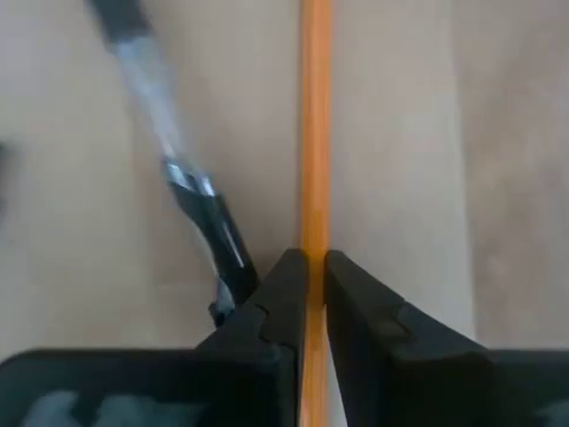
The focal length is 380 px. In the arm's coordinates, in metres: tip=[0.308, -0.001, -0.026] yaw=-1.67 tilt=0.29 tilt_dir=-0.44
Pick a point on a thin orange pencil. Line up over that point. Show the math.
Thin orange pencil: at (314, 142)
Where the gripper would land: (307, 277)
Offset right in the image: about 0.001 m
Offset up in the image: about 0.037 m
Image right, in the arm's axes = (cos(yaw), sin(yaw)) = (cos(-1.67), sin(-1.67)) = (-0.099, -0.995)
Image up, in the arm's axes = (-sin(yaw), cos(yaw)) = (0.995, -0.099)
Move = offset right * image right + offset up * image up = 0.001 * (-0.099, -0.995) + 0.037 * (0.995, -0.099) = (0.037, -0.005) m
New position = tip + move = (0.308, -0.001) + (0.037, -0.005) = (0.345, -0.006) m
Distance to move = sqrt(0.037^2 + (-0.005)^2) = 0.037 m
Lined up to begin with (within 0.02 m)? 0.037 >= 0.02, so no
